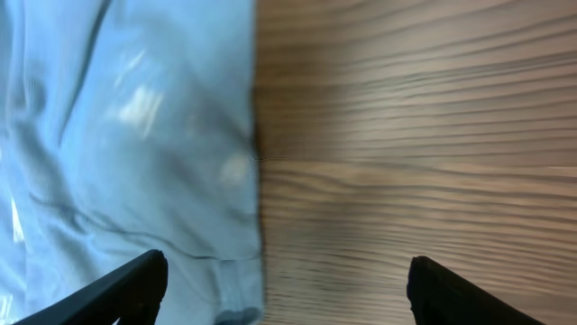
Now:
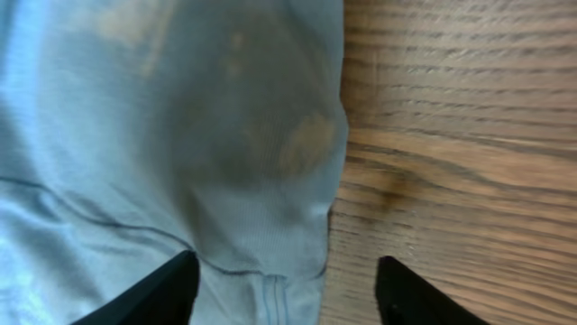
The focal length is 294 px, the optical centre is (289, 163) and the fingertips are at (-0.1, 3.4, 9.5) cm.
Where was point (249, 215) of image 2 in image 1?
[206, 221]
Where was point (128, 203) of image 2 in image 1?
[131, 217]
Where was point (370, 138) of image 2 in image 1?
[278, 165]
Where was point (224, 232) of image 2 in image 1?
[193, 231]
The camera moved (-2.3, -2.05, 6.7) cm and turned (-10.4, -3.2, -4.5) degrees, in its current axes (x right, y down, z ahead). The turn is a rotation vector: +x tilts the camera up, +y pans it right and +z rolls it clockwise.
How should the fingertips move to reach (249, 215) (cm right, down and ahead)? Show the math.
In image 1: (206, 221)
Lens distortion: small
Without the rotation = (206, 221) rotated by (10.4, 3.2, 4.5) degrees = (223, 161)
Shift in y = 161 - 215 = -54 px
Pixels from centre = 161 - 163 = -2 px
Depth = (focal length * move down - pixels from centre * move ahead) / shift = (294 * (-2.05) - (-2) * 6.7) / (-54) = (-602.7 - (-13.4)) / (-54) = -589.3 / (-54) = 10.9 cm
Right of the camera = (x - centre x) * depth / focal length = (249 - 289) * 10.9 / 294 = -1.5 cm
Down from the camera = (y - centre y) * depth / focal length = (215 - 163) * 10.9 / 294 = 1.9 cm
From the fingertips = (right, down, depth) - fingertips = (-1.5, 1.9, 10.9) - (-0.1, 3.4, 9.5) = (-1.4, -1.5, 1.4) cm
Between the fingers? no
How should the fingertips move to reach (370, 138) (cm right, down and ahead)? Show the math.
In image 1: (278, 165)
Lens distortion: small
Without the rotation = (278, 165) rotated by (10.4, 3.2, 4.5) degrees = (296, 111)
Shift in x = 296 - 370 = -74 px
Pixels from centre = 296 - 289 = 7 px
Depth = (focal length * move right - pixels from centre * move ahead) / shift = (294 * (-2.3) - 7 * 6.7) / (-74) = (-676.2 - 46.9) / (-74) = -723.1 / (-74) = 9.8 cm
Right of the camera = (x - centre x) * depth / focal length = (370 - 289) * 9.8 / 294 = 2.7 cm
Down from the camera = (y - centre y) * depth / focal length = (138 - 163) * 9.8 / 294 = -0.8 cm
From the fingertips = (right, down, depth) - fingertips = (2.7, -0.8, 9.8) - (-0.1, 3.4, 9.5) = (2.8, -4.2, 0.3) cm
Between the fingers? no
